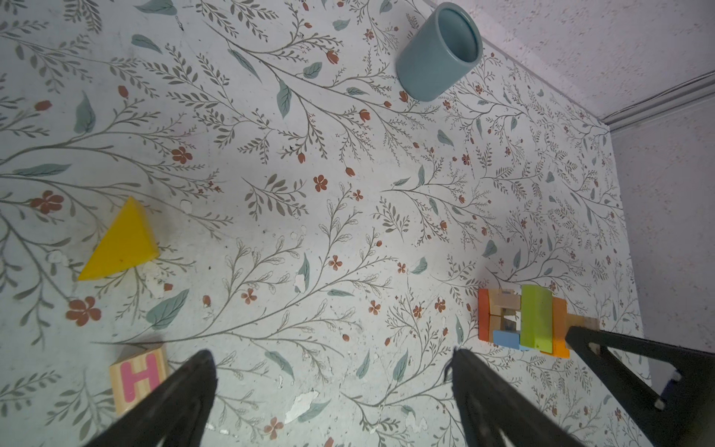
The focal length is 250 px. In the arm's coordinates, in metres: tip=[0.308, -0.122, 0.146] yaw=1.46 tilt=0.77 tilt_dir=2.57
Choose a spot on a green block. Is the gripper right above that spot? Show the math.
Green block: at (537, 298)
Going straight down, the gripper lands at: (270, 315)
Gap right in the image ≈ 0.263 m
Gap up in the image ≈ 0.008 m
Image right, in the arm's axes = (cos(yaw), sin(yaw)) = (cos(1.46), sin(1.46)) = (0.111, 0.994)
Image up, in the arm's axes = (-sin(yaw), cos(yaw)) = (-0.994, 0.111)
Move = gap right × image right + gap up × image up = 0.263 × (0.111, 0.994) + 0.008 × (-0.994, 0.111) = (0.021, 0.262) m
Target = tip + move = (0.308, -0.122) + (0.021, 0.262) = (0.329, 0.140) m
Length of the move = √(0.021² + 0.262²) = 0.263 m
Lined up (within 0.02 m)? 0.263 ≥ 0.02, so no
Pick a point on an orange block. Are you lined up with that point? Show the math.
Orange block: at (482, 295)
Going straight down, the gripper lands at: (270, 315)
Gap right in the image ≈ 0.270 m
Gap up in the image ≈ 0.007 m
Image right, in the arm's axes = (cos(yaw), sin(yaw)) = (cos(1.46), sin(1.46)) = (0.111, 0.994)
Image up, in the arm's axes = (-sin(yaw), cos(yaw)) = (-0.994, 0.111)
Move = gap right × image right + gap up × image up = 0.270 × (0.111, 0.994) + 0.007 × (-0.994, 0.111) = (0.023, 0.269) m
Target = tip + move = (0.308, -0.122) + (0.023, 0.269) = (0.331, 0.147) m
Length of the move = √(0.023² + 0.269²) = 0.270 m
Lined up (within 0.02 m)? 0.270 ≥ 0.02, so no
